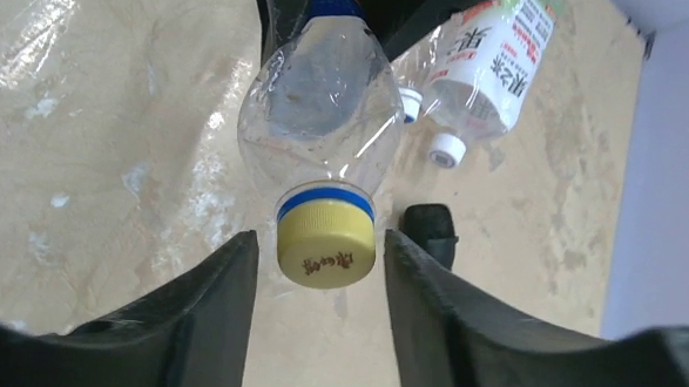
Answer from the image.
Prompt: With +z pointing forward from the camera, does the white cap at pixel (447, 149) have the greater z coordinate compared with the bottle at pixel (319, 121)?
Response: Yes

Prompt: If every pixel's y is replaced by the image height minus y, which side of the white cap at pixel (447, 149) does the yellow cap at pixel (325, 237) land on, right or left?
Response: Left

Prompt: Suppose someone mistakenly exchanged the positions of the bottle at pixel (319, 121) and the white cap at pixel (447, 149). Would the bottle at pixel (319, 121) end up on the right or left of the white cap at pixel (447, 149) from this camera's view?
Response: Right

